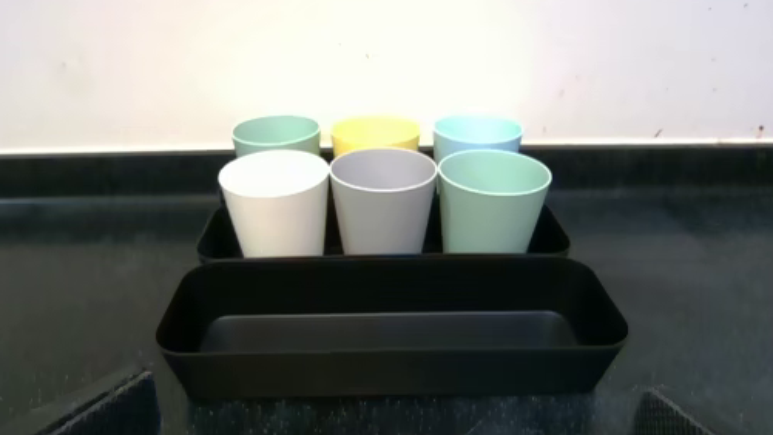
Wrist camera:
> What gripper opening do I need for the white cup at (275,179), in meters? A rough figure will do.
0.07 meters.
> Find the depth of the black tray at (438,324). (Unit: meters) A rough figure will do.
0.37 meters.
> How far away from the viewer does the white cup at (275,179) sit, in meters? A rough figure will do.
0.40 meters.
